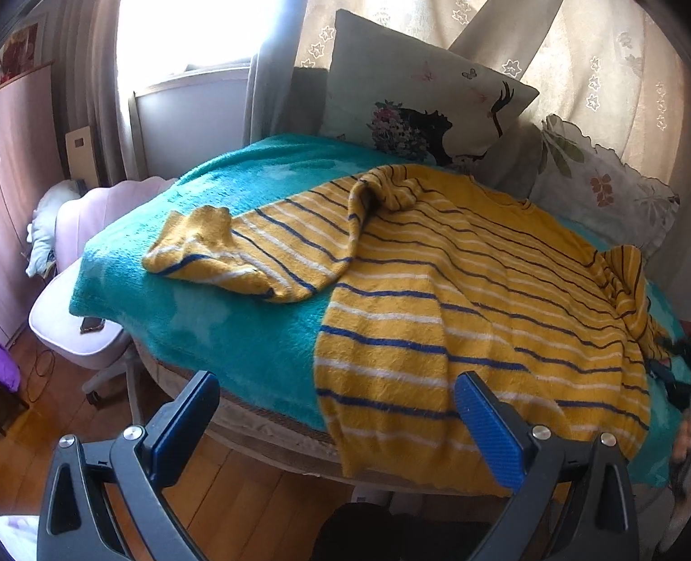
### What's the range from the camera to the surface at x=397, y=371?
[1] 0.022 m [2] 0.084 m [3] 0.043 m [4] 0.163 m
[4] 0.163 m

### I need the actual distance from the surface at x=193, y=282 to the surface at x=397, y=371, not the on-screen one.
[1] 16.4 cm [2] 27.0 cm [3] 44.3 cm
[1] 16.4 cm

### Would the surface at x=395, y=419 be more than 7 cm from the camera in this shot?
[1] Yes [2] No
[1] Yes

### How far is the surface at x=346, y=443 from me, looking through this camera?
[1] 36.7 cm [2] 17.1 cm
[2] 17.1 cm

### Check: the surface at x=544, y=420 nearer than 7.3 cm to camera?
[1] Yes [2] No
[2] No

